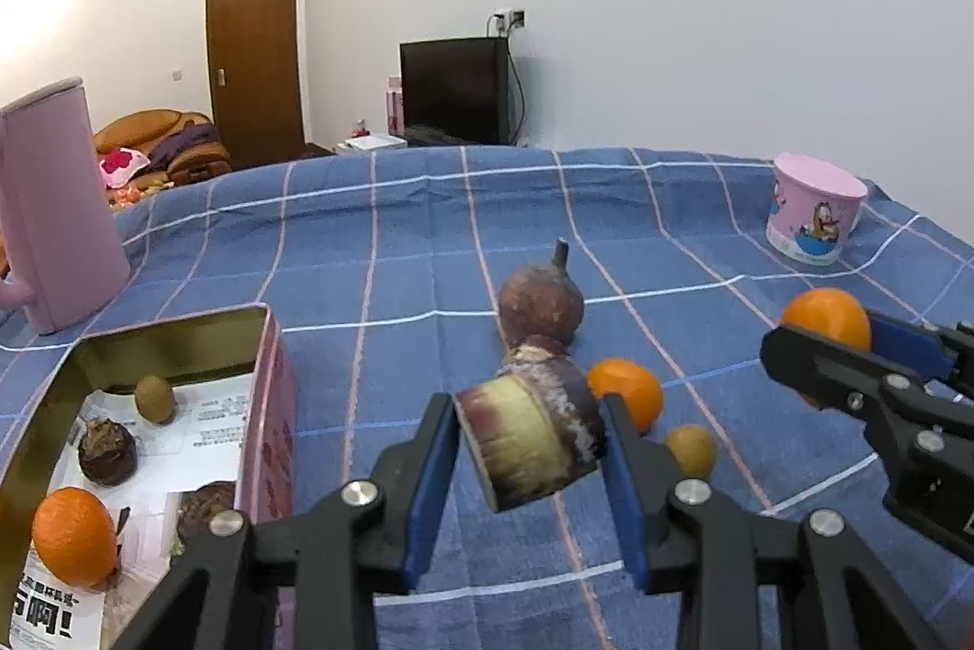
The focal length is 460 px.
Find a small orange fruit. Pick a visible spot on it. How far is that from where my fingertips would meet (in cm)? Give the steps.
Where the fingertips would meet: at (525, 410), depth ≈ 13.1 cm
Small orange fruit: at (615, 375), depth ≈ 20.2 cm
Ahead = object depth − fingertip depth = 20.2 − 13.1 = 7.1 cm
Right of the fingertips ≈ 4.1 cm
Down from the fingertips ≈ 0.3 cm
Distance = √(ahead² + right² + down²) = √(7.1² + 4.1² + 0.3²) = 8.2 cm
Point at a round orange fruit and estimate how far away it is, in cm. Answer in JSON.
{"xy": [827, 311], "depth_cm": 12.4}
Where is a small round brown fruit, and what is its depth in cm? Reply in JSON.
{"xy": [151, 395], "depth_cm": 17.8}
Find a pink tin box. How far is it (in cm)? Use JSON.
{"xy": [819, 197], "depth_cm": 34.4}
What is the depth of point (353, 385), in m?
0.231
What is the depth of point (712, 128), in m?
1.111
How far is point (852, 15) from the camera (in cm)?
68.3
